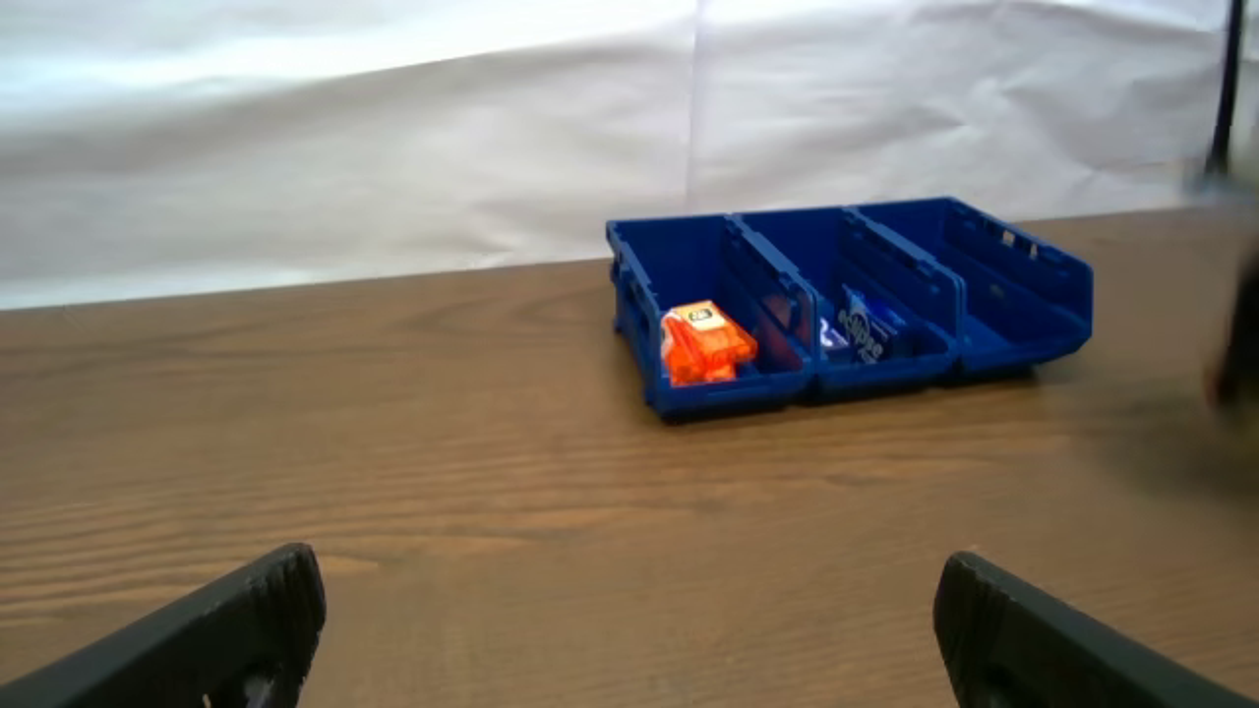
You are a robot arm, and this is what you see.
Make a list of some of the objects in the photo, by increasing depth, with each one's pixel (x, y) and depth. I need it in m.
1. orange snack package: [701, 343], 0.409 m
2. dark blue snack package: [872, 329], 0.440 m
3. blue plastic bin: [1027, 301], 0.444 m
4. blue plastic bin: [658, 266], 0.503 m
5. blue plastic bin: [831, 248], 0.522 m

